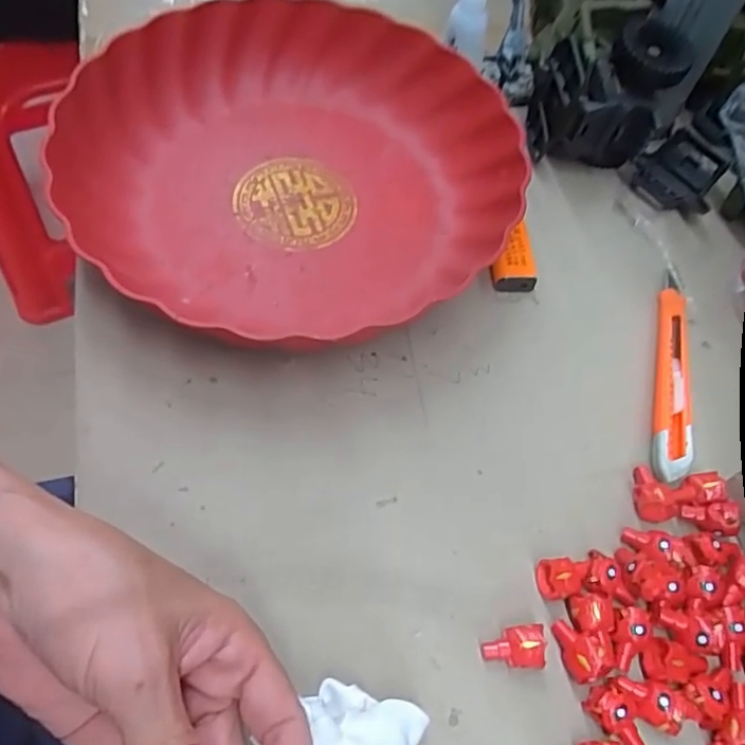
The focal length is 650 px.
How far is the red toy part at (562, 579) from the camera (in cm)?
28.2
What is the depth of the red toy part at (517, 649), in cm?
26.6
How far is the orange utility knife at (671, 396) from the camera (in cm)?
34.4
